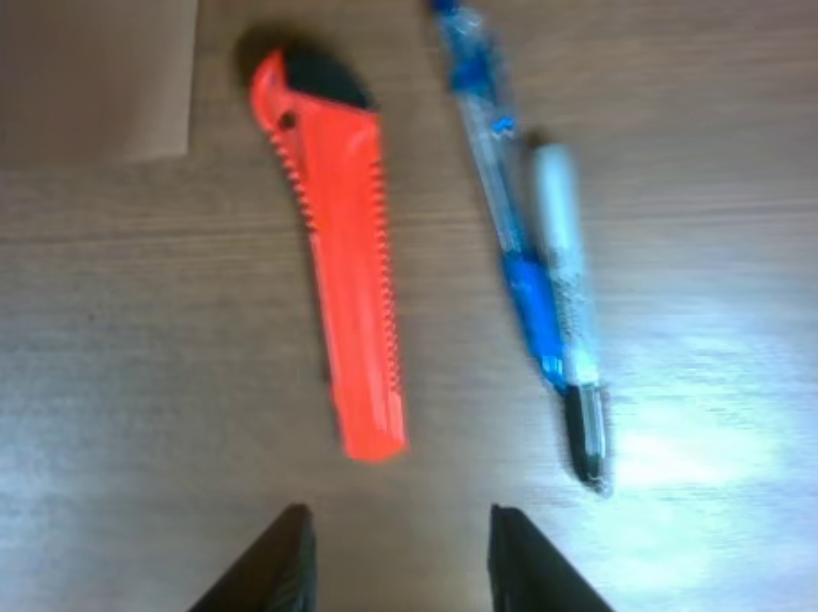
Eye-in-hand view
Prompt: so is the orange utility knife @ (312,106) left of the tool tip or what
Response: yes

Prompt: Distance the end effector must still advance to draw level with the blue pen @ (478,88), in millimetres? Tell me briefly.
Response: That'd be 125 mm.

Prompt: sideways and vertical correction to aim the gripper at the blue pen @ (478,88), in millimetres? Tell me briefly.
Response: Go 23 mm right and 62 mm up.

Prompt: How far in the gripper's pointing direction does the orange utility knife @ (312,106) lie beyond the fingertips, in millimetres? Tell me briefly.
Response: It's 117 mm.

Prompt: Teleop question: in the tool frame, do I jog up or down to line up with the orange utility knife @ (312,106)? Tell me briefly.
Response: You'd move up.

